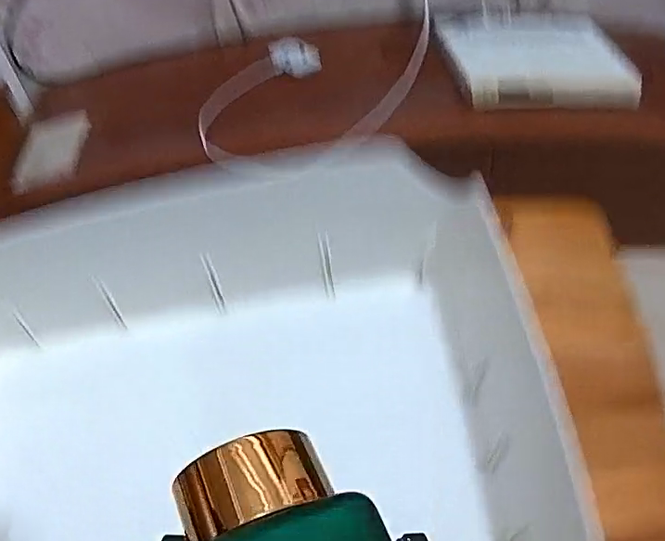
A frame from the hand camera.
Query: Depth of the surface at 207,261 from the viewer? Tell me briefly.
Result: 28.0 centimetres, roughly.
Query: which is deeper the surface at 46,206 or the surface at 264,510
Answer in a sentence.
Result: That's the surface at 46,206.
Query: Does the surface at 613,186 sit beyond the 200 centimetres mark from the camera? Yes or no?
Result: no
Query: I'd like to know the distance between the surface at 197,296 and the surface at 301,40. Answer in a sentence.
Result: I get 89.6 centimetres.
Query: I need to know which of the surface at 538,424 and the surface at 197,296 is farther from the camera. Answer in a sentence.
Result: The surface at 197,296 is farther.
